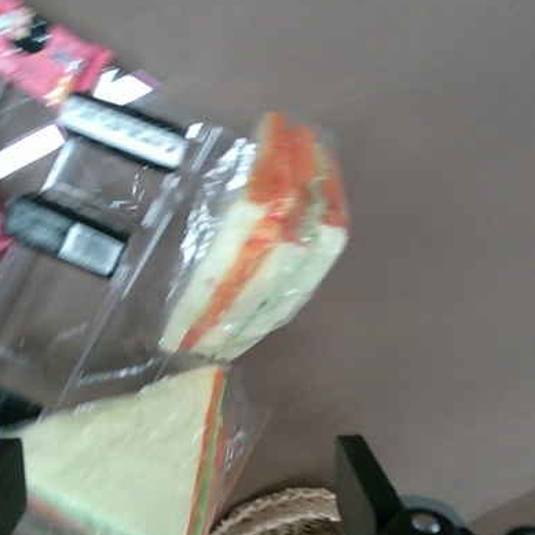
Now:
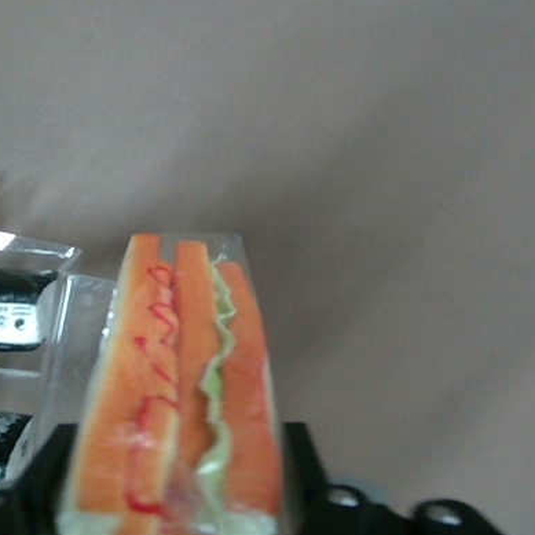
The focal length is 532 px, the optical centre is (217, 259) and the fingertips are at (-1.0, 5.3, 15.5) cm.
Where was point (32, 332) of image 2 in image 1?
[175, 157]
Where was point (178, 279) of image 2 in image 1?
[294, 141]
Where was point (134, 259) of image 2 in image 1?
[271, 122]
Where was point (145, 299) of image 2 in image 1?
[276, 142]
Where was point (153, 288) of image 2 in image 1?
[280, 139]
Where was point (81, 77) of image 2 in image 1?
[222, 6]
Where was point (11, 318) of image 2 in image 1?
[167, 144]
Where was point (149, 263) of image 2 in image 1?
[278, 127]
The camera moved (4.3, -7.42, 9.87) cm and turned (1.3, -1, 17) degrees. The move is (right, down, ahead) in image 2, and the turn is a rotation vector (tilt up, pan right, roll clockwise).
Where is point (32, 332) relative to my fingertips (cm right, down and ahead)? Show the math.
Same point in image 1: (175, 157)
Lens distortion: small
Corrected for the turn = (175, 157) rotated by (-1.3, 1, -17) degrees = (158, 185)
Shift in y = 185 - 332 = -147 px
Pixels from centre = 185 - 259 = -74 px
Depth = (focal length * move down - pixels from centre * move ahead) / shift = (532 * (-7.42) - (-74) * 9.87) / (-147) = (-3947.44 - (-730.38)) / (-147) = -3217.06 / (-147) = 21.9 cm
Right of the camera = (x - centre x) * depth / focal length = (32 - 217) * 21.9 / 532 = -7.6 cm
Down from the camera = (y - centre y) * depth / focal length = (332 - 259) * 21.9 / 532 = 3.0 cm
Offset = (right, down, depth) - fingertips = (-7.6, 3.0, 21.9) - (-1.0, 5.3, 15.5) = (-6.6, -2.3, 6.4) cm
Between the fingers? no
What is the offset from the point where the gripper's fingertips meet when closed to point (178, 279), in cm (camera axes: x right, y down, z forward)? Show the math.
Same point in image 1: (294, 141)
Lens distortion: small
Corrected for the turn = (294, 141) rotated by (-1.3, 1, -17) degrees = (267, 135)
Shift in y = 135 - 279 = -144 px
Pixels from centre = 135 - 259 = -124 px
Depth = (focal length * move down - pixels from centre * move ahead) / shift = (532 * (-7.42) - (-124) * 9.87) / (-144) = (-3947.44 - (-1223.88)) / (-144) = -2723.56 / (-144) = 18.9 cm
Right of the camera = (x - centre x) * depth / focal length = (178 - 217) * 18.9 / 532 = -1.4 cm
Down from the camera = (y - centre y) * depth / focal length = (279 - 259) * 18.9 / 532 = 0.7 cm
Offset = (right, down, depth) - fingertips = (-1.4, 0.7, 18.9) - (-1.0, 5.3, 15.5) = (-0.4, -4.6, 3.4) cm
Between the fingers? no
